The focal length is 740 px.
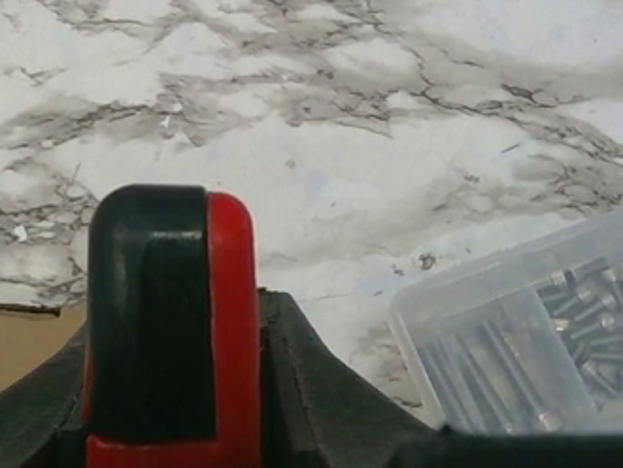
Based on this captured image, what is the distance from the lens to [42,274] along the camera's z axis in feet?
1.074

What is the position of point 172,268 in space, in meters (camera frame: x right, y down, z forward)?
(-0.016, 0.004, 0.085)

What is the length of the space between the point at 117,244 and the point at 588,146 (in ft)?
0.954

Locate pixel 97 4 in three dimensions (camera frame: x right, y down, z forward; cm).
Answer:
(-11.4, -12.2, 38.2)

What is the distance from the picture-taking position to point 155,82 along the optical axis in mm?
362

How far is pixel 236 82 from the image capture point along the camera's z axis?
0.358 meters

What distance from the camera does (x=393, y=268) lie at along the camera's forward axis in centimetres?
31.9

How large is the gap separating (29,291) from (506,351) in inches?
8.11

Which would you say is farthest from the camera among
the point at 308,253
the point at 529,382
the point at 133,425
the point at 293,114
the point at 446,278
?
the point at 293,114

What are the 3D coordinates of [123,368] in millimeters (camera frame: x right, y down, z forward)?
(-22, 15, 84)

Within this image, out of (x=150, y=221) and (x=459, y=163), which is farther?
(x=459, y=163)

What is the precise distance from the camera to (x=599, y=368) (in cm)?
29.4

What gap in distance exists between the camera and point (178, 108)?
355 mm

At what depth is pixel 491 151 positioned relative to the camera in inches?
13.22

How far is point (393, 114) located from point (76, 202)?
154 mm

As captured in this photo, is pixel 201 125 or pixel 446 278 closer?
pixel 446 278

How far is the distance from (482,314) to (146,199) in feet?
0.735

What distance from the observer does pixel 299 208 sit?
0.331 metres

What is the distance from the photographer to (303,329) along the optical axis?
4.71 inches

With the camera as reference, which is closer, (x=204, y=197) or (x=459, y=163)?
(x=204, y=197)

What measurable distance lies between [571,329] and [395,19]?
0.167 metres

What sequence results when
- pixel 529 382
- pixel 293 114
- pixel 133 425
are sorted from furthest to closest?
pixel 293 114 > pixel 529 382 > pixel 133 425

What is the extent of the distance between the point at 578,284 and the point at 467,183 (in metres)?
0.062
